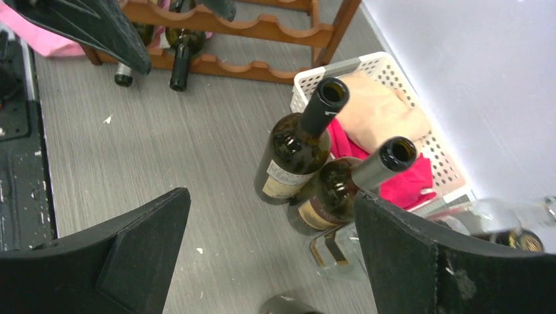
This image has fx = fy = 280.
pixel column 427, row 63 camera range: 59.6 cm
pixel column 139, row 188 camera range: 46.4 cm
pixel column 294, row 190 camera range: 39.5 cm
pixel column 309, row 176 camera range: 34.0 cm
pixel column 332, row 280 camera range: 46.1 cm
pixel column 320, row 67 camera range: 50.8 cm
